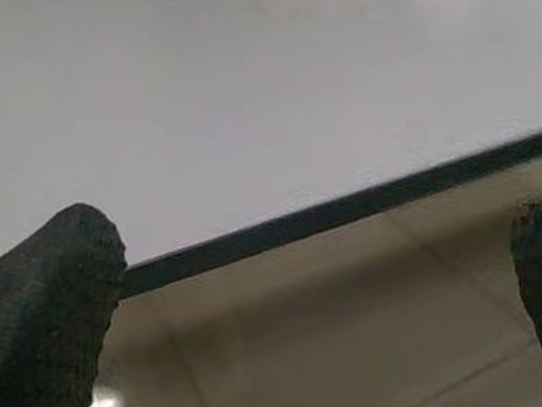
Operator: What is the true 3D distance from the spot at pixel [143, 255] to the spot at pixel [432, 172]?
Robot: 0.133m or so.
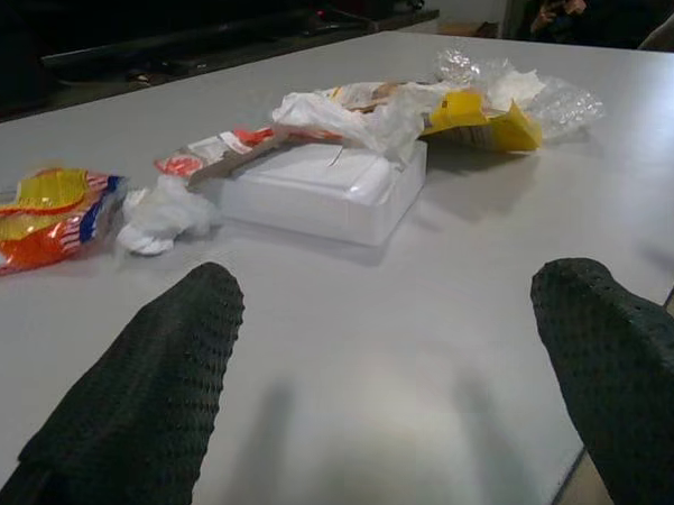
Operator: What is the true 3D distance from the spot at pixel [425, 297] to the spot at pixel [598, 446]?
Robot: 0.160m or so.
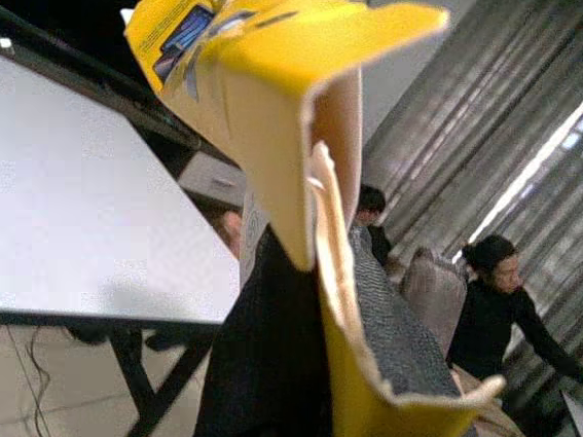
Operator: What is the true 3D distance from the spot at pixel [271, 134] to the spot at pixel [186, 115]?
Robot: 0.059m or so.
